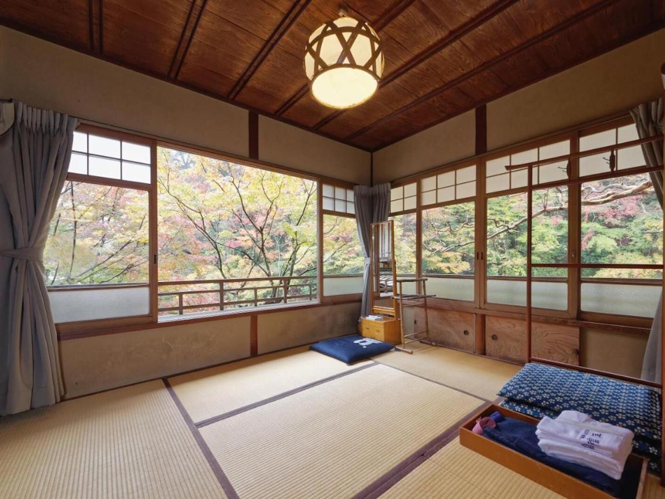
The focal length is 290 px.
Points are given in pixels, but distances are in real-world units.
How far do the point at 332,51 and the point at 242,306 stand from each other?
5170 millimetres

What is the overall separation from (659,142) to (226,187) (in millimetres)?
7012

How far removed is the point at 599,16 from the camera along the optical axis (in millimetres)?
2444

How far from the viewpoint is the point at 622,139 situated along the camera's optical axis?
9.26 feet

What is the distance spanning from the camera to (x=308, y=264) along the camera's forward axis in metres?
8.30

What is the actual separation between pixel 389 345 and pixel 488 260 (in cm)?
169

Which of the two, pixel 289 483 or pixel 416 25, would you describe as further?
pixel 416 25

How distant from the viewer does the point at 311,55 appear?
213cm

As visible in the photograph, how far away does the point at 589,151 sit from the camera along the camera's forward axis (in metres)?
2.02

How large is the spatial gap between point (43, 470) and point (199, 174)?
6063 mm

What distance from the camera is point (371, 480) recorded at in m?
1.59

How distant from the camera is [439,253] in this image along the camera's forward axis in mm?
4325

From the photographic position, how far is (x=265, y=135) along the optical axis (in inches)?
157

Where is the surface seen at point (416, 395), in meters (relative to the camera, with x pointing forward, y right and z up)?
(2.59, 0.75, -1.29)

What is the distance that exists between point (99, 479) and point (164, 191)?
5913mm

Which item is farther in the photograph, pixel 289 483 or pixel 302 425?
pixel 302 425

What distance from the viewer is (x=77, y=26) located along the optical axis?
250 cm

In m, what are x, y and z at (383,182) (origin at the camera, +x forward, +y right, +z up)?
(5.07, 0.88, 1.16)

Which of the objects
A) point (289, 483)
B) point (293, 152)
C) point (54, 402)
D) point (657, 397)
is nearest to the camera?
point (289, 483)

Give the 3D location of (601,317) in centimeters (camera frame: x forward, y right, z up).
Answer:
(285, 262, -66)

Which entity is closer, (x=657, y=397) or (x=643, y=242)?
(x=657, y=397)

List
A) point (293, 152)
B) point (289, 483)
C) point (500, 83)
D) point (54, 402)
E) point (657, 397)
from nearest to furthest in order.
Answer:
point (289, 483) < point (657, 397) < point (54, 402) < point (500, 83) < point (293, 152)

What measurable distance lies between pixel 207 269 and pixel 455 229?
5726mm
